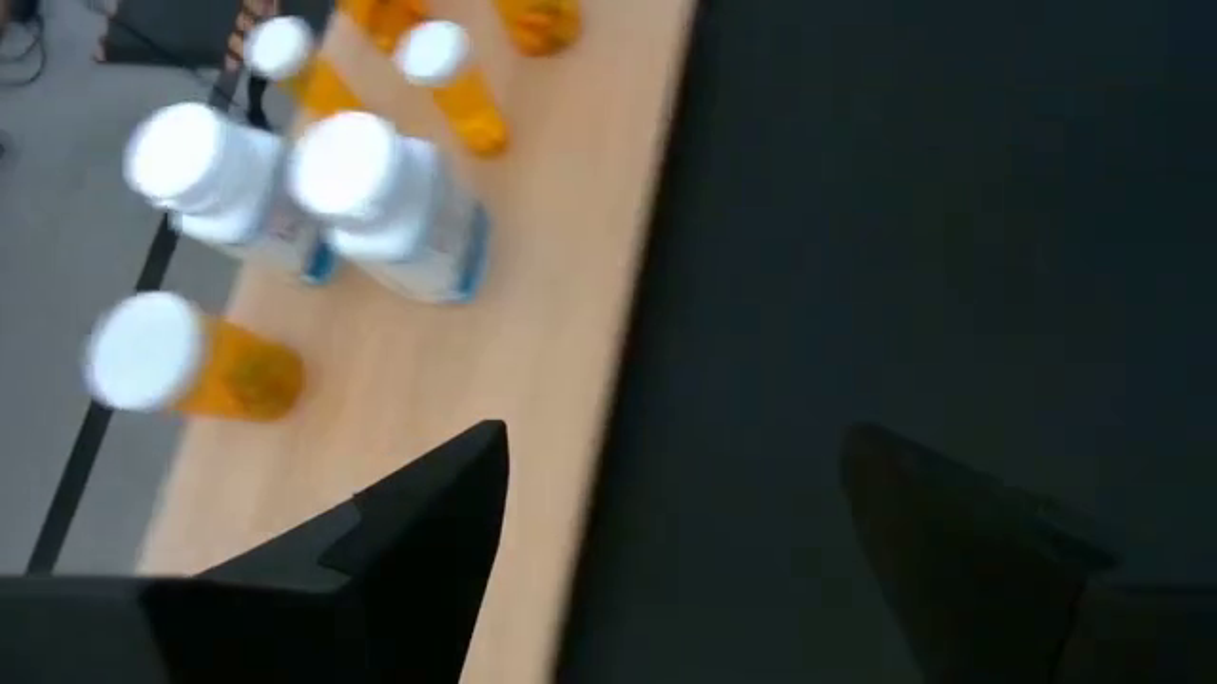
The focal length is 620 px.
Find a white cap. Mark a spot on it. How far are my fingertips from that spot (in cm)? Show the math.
Where the fingertips would meet: pixel (670, 456), depth ≈ 11.0 cm
White cap: pixel (149, 335), depth ≈ 22.7 cm
Ahead = object depth − fingertip depth = 22.7 − 11.0 = 11.7 cm
Right of the fingertips ≈ -18.3 cm
Down from the fingertips ≈ -2.4 cm
Distance = √(ahead² + right² + down²) = √(11.7² + (-18.3)² + (-2.4)²) = 21.9 cm
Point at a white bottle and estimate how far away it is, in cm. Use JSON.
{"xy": [204, 162], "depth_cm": 22.1}
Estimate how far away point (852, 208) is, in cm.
30.4
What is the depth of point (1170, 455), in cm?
25.2
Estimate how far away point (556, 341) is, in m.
0.27
